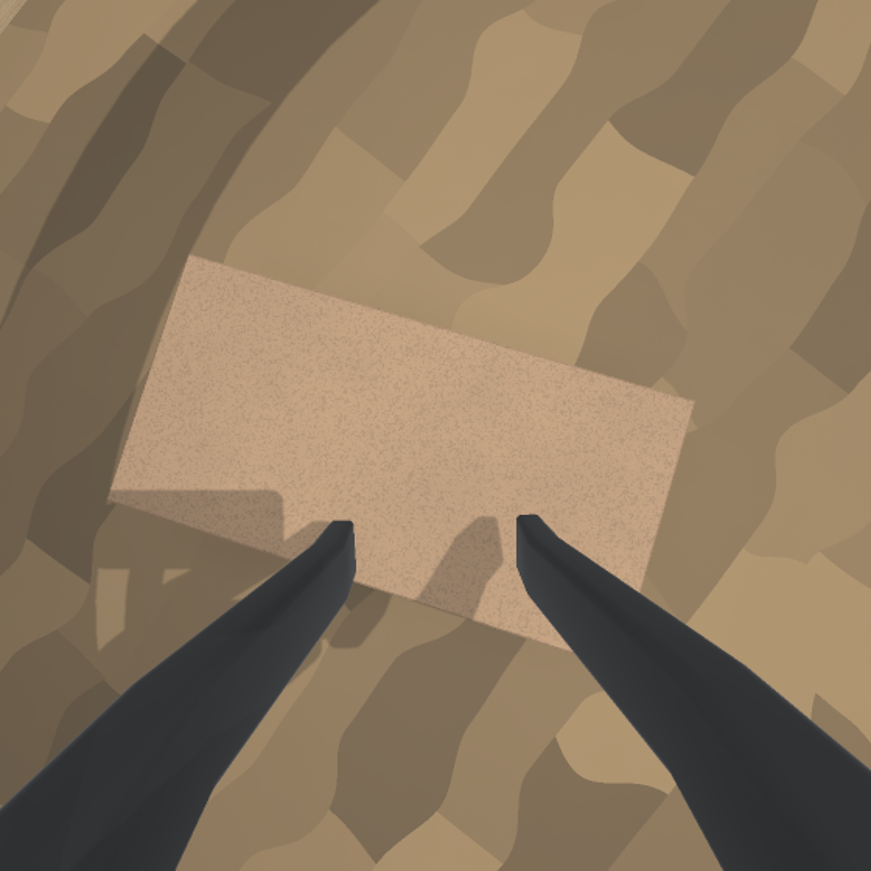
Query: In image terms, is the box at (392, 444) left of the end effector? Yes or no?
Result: yes
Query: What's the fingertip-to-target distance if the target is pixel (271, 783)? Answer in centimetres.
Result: about 18.6 cm
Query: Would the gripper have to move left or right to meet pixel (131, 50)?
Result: left
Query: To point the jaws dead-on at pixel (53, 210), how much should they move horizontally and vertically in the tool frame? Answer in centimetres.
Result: left by 20.3 cm, then up by 12.9 cm
